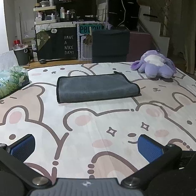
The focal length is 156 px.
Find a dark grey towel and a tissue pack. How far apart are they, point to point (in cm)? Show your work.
Dark grey towel: at (97, 88), depth ≈ 58.3 cm
Tissue pack: at (7, 80), depth ≈ 54.1 cm
Difference in the image plane ≈ 34.4 cm
Depth difference = 58.3 - 54.1 = 4.2 cm
Straight-line distance = √(difference in the image plane² + depth difference²) = √(34.4² + 4.2²) = 34.7 cm
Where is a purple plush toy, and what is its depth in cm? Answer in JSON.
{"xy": [154, 66], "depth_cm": 66.1}
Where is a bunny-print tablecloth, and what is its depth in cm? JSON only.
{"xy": [87, 124], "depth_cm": 43.2}
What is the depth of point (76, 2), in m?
2.159
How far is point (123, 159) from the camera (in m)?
0.331
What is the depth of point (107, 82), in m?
0.626
